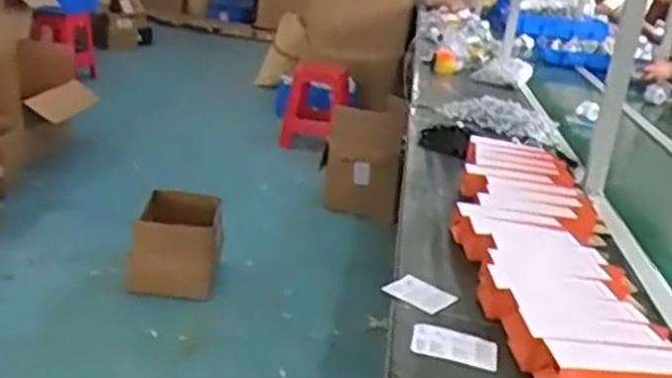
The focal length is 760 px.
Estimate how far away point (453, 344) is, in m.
0.985
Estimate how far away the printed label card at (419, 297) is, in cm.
110.6
